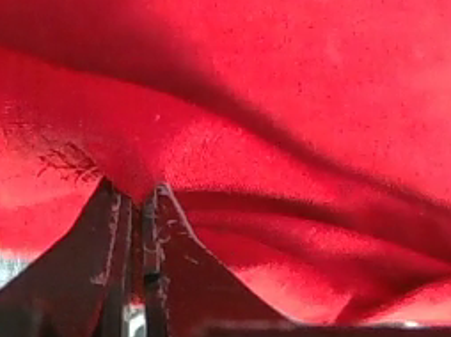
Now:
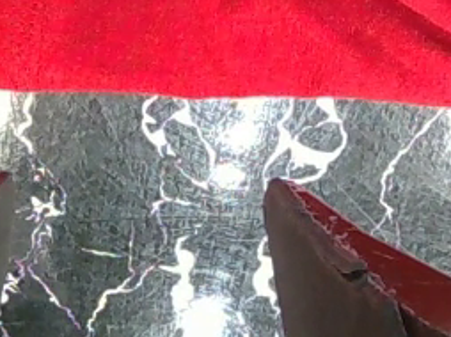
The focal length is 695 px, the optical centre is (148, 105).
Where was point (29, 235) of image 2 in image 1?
out of view
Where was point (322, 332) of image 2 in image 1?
on the gripper
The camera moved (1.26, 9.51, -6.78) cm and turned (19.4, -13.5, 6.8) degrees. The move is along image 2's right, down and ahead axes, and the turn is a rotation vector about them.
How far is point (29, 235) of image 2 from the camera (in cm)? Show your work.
Match in image 1: out of view, so can't triangulate
Estimated depth ~ 26.5 cm
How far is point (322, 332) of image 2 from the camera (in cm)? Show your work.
Match in image 1: it moves with the camera, so can't triangulate
Estimated depth ~ 10.8 cm
